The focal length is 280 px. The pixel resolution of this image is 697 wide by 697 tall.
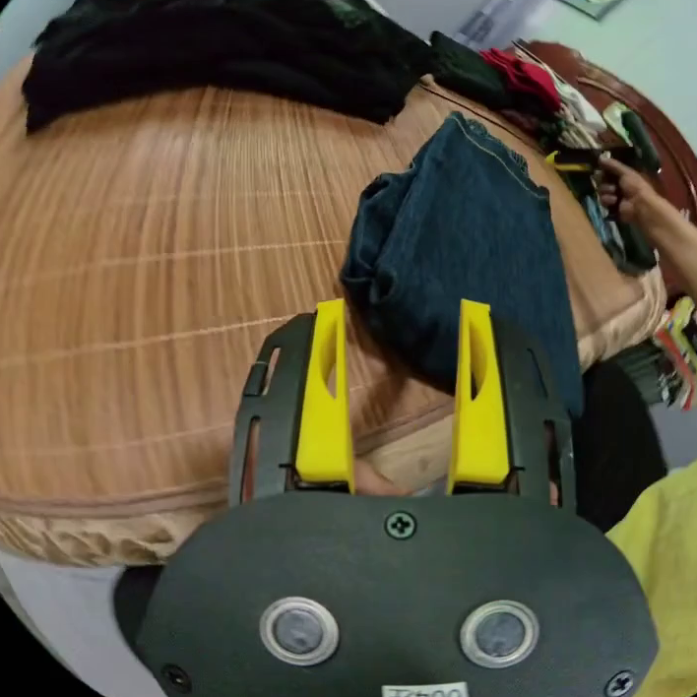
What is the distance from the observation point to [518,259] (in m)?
0.37

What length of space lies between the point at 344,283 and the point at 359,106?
14.96 inches

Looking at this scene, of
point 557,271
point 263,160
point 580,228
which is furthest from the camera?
point 580,228

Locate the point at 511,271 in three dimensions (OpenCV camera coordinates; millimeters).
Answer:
(239, -111, 352)

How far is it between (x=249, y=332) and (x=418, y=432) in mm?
172

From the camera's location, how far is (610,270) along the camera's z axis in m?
0.66

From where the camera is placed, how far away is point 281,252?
0.871 feet

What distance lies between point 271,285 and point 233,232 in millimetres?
71

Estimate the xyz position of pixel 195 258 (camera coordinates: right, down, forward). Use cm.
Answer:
(-14.6, -7.8, 23.3)

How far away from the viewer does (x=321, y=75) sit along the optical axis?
323 mm

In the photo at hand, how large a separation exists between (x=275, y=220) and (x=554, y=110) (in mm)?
1399

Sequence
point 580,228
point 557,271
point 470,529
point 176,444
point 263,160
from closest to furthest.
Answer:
point 470,529, point 176,444, point 263,160, point 557,271, point 580,228

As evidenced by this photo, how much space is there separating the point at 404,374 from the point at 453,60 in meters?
1.16

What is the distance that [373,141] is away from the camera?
390mm

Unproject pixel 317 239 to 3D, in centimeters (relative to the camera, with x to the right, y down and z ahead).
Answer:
(-3.6, -11.5, 28.5)

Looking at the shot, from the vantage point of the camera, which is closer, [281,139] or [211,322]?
[211,322]

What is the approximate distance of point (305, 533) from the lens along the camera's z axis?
52mm

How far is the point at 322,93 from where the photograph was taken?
1.139 feet

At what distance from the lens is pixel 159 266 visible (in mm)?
219

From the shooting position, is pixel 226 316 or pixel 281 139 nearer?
pixel 226 316

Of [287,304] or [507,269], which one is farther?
[507,269]

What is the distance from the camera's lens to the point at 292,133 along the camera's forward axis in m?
0.33

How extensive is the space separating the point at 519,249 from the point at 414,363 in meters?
0.30
